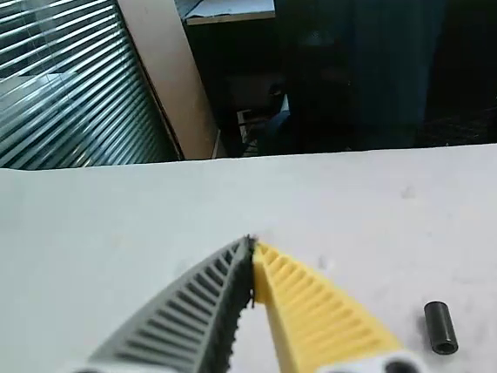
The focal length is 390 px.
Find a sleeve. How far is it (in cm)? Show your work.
Location: (441, 327)
Opposite edges: (426, 332), (452, 325)
Size in the image = sqrt((452 - 426)^2 + (332 - 325)^2) = 27 px
Physical size ≈ 1.9 cm
Depth = focal length * physical size / size in the image = 390 * 1.9 / 27 = 27.4 cm
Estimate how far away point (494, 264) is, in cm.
34.5
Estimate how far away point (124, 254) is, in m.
0.41
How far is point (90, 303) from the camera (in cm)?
36.2
